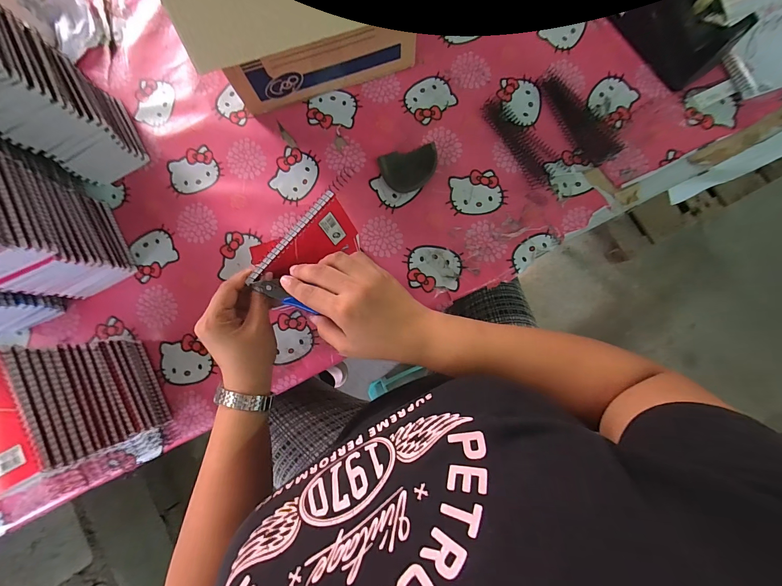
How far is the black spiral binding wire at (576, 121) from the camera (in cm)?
53.5
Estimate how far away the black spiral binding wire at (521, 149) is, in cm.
53.5
